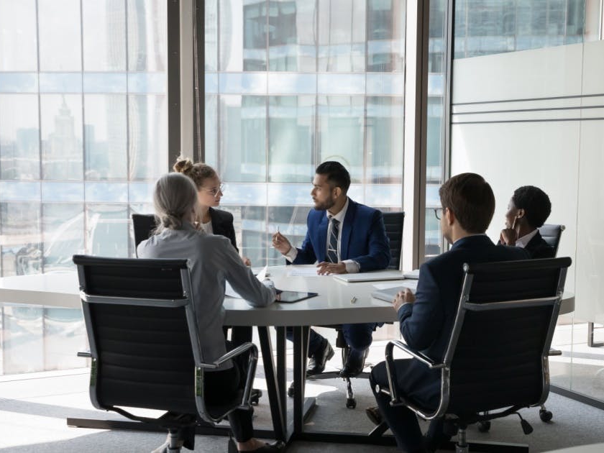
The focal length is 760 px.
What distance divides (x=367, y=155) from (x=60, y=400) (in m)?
2.71

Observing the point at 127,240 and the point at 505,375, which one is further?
the point at 127,240

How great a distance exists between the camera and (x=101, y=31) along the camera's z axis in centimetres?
506

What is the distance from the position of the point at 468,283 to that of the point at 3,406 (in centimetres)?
310

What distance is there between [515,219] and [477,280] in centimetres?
137

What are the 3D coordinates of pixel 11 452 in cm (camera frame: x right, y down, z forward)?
(-138, 108, 369)

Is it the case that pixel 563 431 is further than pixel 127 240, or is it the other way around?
pixel 127 240

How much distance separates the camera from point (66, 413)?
431cm

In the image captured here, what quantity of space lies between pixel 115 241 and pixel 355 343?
1.98m

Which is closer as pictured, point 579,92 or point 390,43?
point 579,92

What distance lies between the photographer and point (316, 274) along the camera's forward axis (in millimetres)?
3988

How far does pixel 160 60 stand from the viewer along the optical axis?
16.9ft

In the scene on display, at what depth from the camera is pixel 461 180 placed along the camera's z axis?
278 cm

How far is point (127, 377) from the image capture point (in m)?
2.74

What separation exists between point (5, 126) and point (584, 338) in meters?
3.86

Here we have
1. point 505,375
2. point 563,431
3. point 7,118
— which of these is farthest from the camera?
point 7,118

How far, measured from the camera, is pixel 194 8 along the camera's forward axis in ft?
16.7

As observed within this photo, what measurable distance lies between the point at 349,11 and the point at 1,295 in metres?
3.25

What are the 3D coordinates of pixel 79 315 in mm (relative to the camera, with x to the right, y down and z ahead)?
(-1497, 598, 5198)

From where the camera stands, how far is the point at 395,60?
18.5 ft

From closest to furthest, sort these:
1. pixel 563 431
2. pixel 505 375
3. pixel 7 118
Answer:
1. pixel 505 375
2. pixel 563 431
3. pixel 7 118

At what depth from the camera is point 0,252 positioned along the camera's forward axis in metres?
5.02

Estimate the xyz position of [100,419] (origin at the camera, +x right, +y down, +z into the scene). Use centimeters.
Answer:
(-107, 102, 408)
